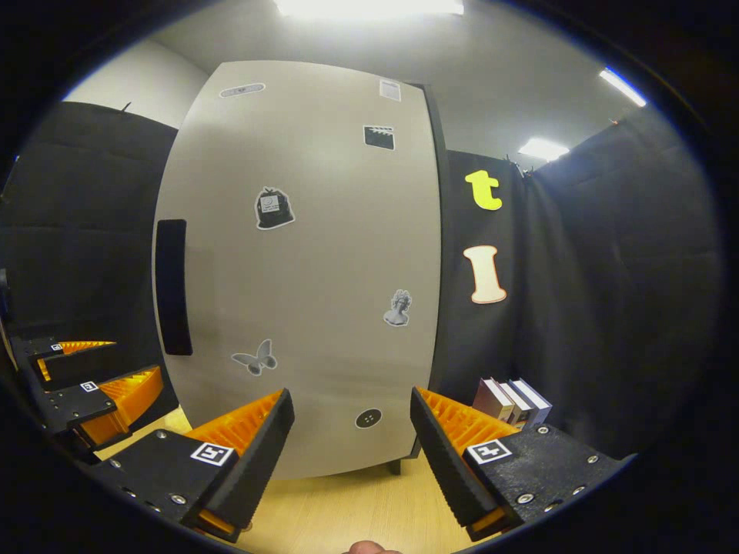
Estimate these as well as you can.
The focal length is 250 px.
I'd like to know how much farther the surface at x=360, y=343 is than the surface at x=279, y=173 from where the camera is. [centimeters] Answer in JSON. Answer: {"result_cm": 5.6}
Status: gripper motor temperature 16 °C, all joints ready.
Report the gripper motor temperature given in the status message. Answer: 16 °C
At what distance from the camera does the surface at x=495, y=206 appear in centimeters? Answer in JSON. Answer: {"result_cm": 109.8}
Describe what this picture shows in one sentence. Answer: A wide-angle view shows black and orange gripper fingers in front of a tall pale panel with grey stickers, with dark curtains, two letter shapes and some books around it.
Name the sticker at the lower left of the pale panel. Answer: A butterfly
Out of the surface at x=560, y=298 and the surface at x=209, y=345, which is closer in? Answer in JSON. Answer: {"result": "surface at x=209, y=345"}
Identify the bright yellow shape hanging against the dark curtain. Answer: A letter t
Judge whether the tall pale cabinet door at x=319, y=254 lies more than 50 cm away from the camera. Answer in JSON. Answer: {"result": false}
